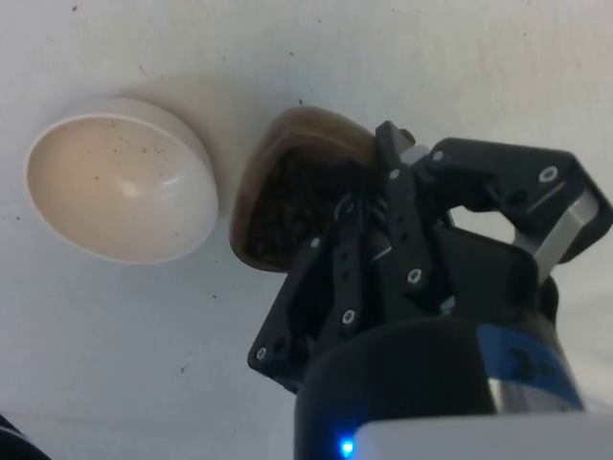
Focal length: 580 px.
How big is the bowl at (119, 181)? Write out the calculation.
Physical size ≈ 11.8 cm
Opposite edges: (30, 198), (211, 168)
Size in the image = √((211 - 30)² + (198 - 168)²) = 183 px
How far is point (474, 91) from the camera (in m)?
0.378
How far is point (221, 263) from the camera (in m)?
0.486
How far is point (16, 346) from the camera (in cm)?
56.6
